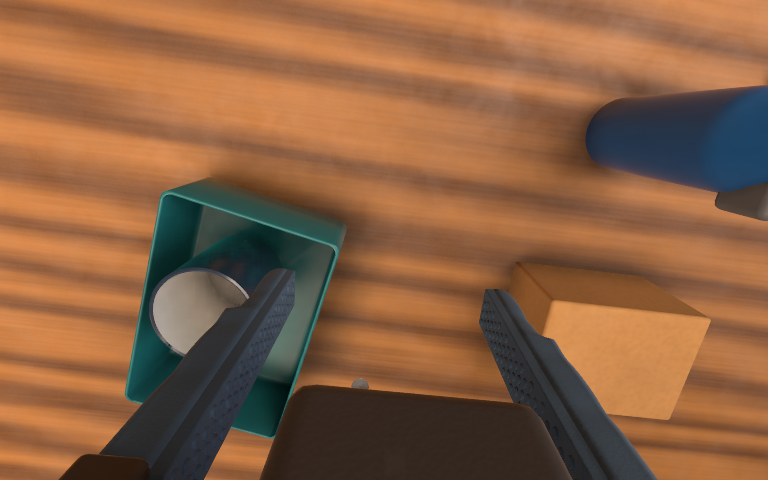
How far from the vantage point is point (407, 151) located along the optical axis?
1.156ft

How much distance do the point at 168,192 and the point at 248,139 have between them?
0.299 feet

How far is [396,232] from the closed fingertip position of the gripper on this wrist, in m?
0.211

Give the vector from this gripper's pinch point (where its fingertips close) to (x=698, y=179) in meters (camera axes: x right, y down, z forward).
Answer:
(0.188, -0.061, 0.066)

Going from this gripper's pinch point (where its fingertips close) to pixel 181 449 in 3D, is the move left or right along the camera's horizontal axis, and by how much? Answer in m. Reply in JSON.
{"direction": "left", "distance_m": 0.041}

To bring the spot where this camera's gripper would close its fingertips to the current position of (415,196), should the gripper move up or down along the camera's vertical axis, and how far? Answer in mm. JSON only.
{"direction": "up", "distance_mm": 66}

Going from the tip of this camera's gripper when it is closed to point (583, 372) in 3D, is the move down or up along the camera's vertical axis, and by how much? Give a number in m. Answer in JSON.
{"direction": "down", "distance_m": 0.085}

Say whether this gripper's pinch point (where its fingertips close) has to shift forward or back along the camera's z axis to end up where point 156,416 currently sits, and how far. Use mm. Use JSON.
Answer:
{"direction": "back", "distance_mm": 86}

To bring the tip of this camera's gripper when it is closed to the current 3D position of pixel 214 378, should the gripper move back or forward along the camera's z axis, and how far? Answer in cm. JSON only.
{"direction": "back", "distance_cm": 7.2}

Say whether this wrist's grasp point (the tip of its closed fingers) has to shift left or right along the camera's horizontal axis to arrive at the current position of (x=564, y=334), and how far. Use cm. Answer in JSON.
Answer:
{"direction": "right", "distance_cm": 14.2}

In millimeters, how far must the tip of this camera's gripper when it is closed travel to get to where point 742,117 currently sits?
210

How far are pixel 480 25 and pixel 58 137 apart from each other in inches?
15.11

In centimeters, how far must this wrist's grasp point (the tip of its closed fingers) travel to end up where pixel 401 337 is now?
25.6

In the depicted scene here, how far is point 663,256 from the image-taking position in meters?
0.384

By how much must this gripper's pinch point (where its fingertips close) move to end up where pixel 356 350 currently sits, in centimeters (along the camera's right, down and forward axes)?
(-3.2, 9.4, 24.7)

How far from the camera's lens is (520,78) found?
335mm

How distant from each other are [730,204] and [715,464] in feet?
1.399

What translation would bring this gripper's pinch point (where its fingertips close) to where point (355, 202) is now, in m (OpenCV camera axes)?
(-0.029, -0.060, 0.199)

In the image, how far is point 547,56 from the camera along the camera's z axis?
1.081ft

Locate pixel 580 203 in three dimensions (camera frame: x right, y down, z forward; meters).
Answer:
(0.187, -0.035, 0.368)
